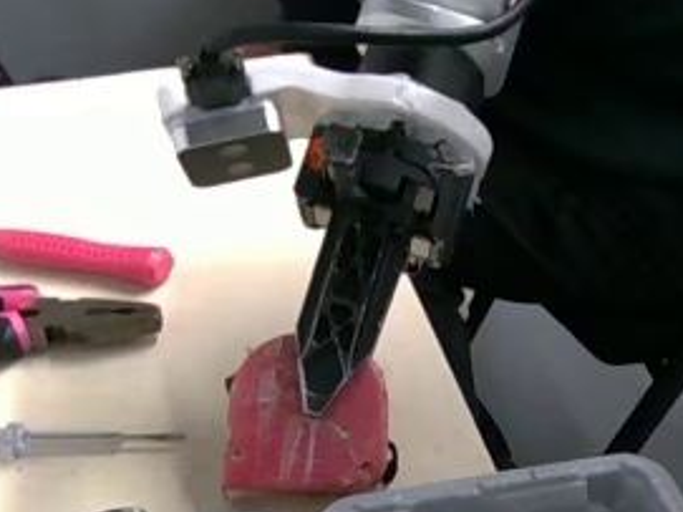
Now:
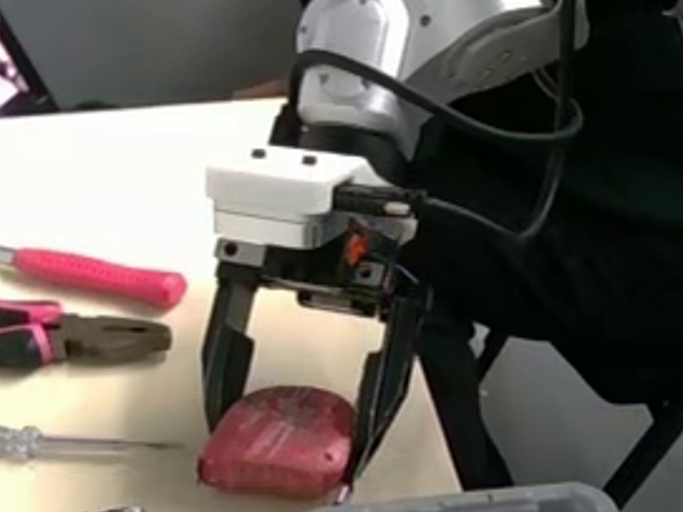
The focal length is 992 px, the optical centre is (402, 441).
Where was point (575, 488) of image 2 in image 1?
[625, 459]
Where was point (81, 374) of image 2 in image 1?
[66, 363]
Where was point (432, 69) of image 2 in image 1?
moved
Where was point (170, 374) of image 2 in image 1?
[163, 358]
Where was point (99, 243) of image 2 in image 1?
[74, 219]
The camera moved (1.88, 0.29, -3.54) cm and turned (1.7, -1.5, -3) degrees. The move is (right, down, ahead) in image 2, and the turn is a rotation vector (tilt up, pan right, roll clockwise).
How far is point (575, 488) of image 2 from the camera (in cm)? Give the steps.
In image 1: (625, 459)
Lens distortion: small
With the camera's turn undone = (625, 459) rotated by (-1.7, 1.5, 3) degrees = (651, 501)
Disparity in x = 651 − 575 = 76 px
Pixels from centre = 651 − 402 = 249 px
Depth = (focal length × move right − pixels from centre × move ahead) / disparity = (992 × 1.88 − 249 × (-3.54)) / 76 = (1864.96 − (-881.46)) / 76 = 2746.42 / 76 = 36.1 cm
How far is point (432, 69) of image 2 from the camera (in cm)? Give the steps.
In image 1: it moved, so can't triangulate
Depth by eye ≈ 39.1 cm
